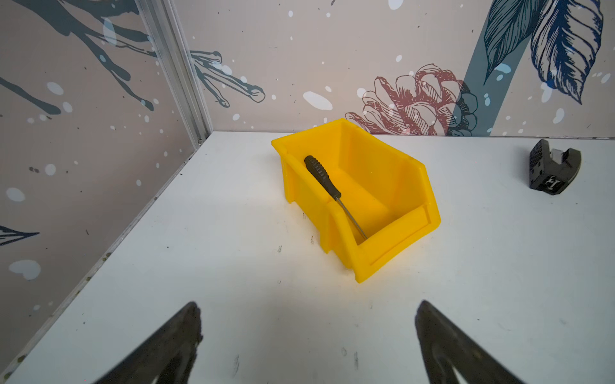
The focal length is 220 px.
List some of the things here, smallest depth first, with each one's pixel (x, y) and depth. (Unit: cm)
- yellow plastic bin: [388, 192], 28.2 cm
- black plastic part: [546, 175], 29.6 cm
- black plastic part: [314, 166], 30.0 cm

